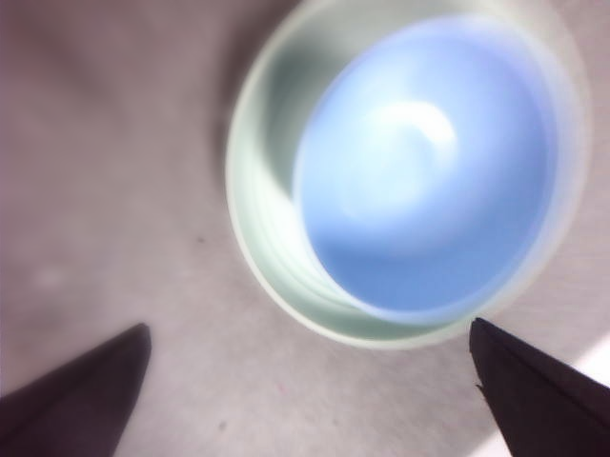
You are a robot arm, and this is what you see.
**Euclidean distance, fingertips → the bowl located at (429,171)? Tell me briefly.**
15.7 cm in a straight line.

